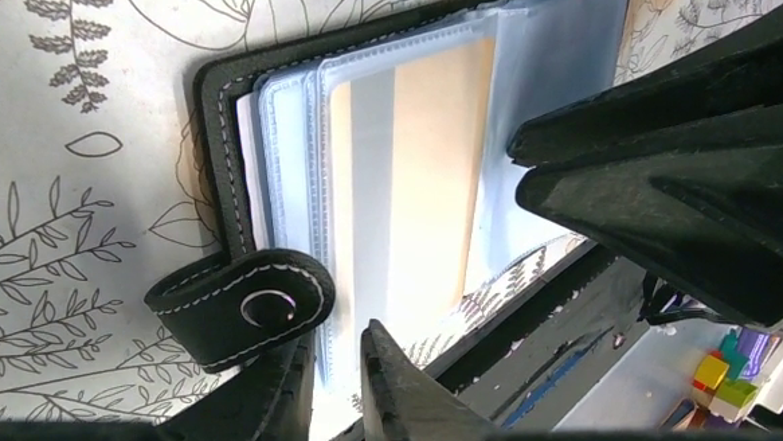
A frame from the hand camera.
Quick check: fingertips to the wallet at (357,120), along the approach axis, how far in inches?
0.9 inches

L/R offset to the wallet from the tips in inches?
right by 0.2 inches

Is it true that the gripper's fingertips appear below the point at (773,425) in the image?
no

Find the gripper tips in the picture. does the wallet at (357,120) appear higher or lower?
higher

